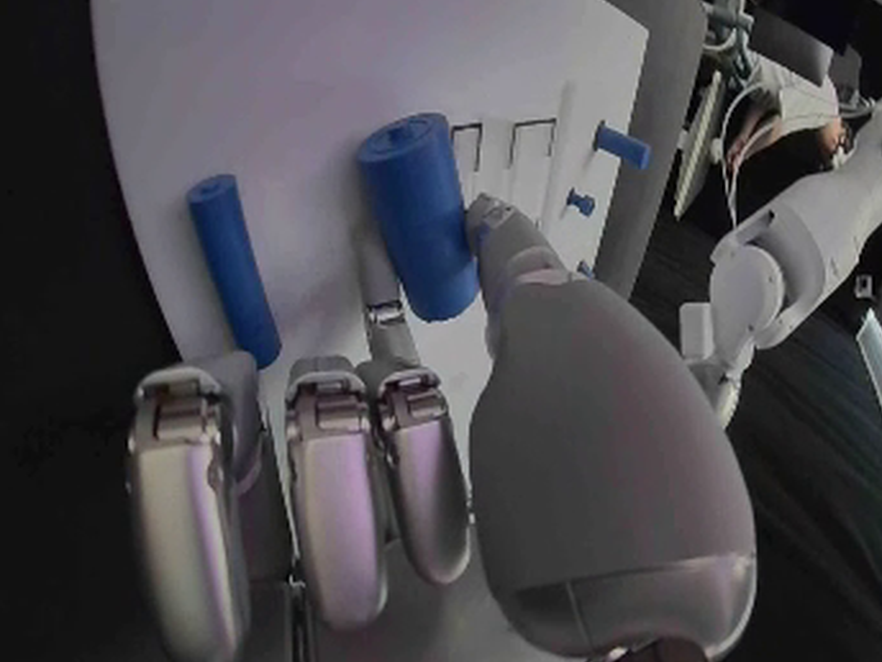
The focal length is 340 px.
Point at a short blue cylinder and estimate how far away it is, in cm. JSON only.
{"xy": [416, 214], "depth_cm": 11.6}
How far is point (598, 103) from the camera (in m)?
0.242
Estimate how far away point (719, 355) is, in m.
0.315
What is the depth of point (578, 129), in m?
0.230
